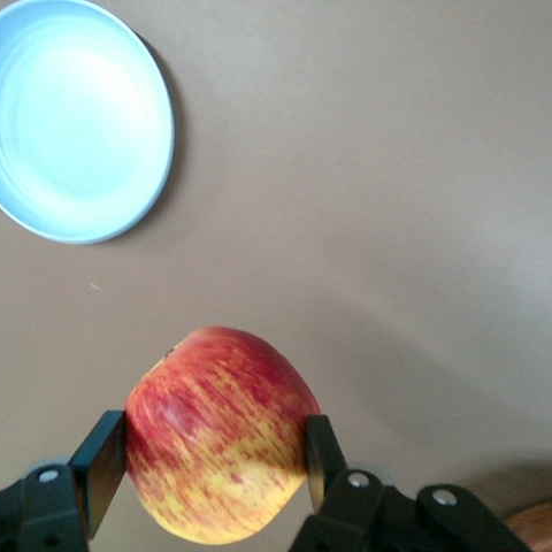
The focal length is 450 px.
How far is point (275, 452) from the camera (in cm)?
13.8
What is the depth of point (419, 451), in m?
0.43
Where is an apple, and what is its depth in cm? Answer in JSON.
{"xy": [219, 450], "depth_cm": 13.3}
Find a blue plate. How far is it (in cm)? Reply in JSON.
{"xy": [66, 119], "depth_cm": 39.4}
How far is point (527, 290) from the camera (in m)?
0.37
